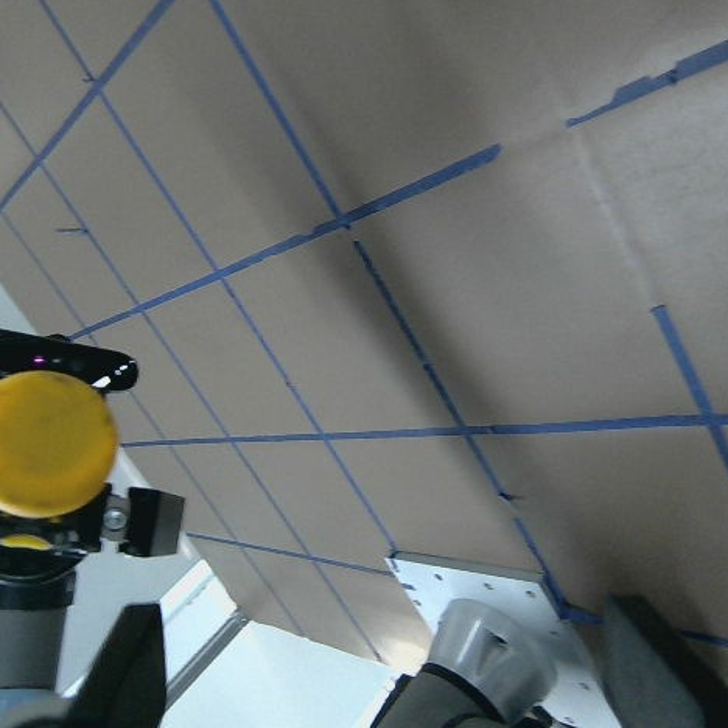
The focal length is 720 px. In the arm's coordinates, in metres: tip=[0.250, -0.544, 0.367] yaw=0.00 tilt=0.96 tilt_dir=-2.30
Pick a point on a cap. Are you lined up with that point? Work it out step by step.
Cap: pixel (36, 436)
Going straight down, the gripper lands: right of the picture
Offset right in the picture ≈ -0.149 m
Offset up in the picture ≈ -0.047 m
Picture right, in the arm's axes = (cos(yaw), sin(yaw)) = (cos(0.00), sin(0.00)) = (1.000, 0.000)
Picture up, in the arm's axes = (-sin(yaw), cos(yaw)) = (0.000, 1.000)
Move = offset right × picture right + offset up × picture up = -0.149 × (1.000, 0.000) + (-0.047) × (0.000, 1.000) = (-0.149, -0.047) m
Target = tip + move = (0.250, -0.544) + (-0.149, -0.047) = (0.101, -0.591) m
Distance to move = √((-0.149)² + (-0.047)²) = 0.156 m
Lined up (within 0.02 m)? 0.156 ≥ 0.02, so no
